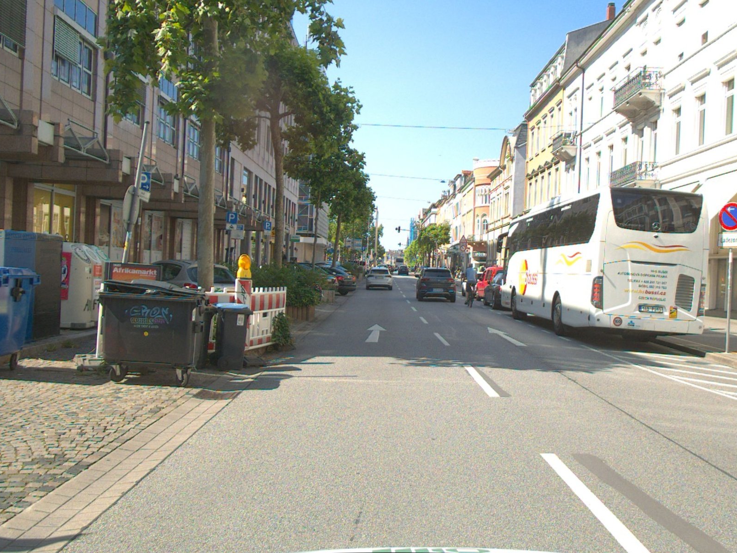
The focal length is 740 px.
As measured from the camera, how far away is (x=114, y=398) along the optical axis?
8.41 m

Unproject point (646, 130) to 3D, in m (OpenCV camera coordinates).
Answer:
(13.38, -6.71, 35.31)

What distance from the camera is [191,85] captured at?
1280cm

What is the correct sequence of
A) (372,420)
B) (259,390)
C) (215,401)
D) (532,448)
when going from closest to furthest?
(532,448) → (372,420) → (215,401) → (259,390)

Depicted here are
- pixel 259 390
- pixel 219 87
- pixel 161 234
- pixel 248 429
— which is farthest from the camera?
pixel 161 234

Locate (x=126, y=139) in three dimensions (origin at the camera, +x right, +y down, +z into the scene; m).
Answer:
(-9.89, -5.31, 30.67)

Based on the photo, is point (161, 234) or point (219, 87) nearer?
point (219, 87)

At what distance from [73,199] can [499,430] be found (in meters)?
24.0

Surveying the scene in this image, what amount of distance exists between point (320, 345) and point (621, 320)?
664cm

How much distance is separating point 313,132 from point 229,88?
9.34 m

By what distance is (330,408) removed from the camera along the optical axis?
821cm

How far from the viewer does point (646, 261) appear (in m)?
16.1

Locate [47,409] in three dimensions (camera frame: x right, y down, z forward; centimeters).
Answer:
(-326, 129, 766)

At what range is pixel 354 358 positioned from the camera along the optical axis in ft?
41.0

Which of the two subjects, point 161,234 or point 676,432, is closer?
point 676,432

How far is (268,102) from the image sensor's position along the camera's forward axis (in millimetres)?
21345

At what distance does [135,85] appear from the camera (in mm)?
12869

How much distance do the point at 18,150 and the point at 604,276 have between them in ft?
43.2

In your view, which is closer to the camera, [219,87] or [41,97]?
[219,87]

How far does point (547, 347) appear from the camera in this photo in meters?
15.3

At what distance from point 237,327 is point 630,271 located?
908cm

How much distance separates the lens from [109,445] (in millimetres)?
6440

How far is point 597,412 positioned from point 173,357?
203 inches
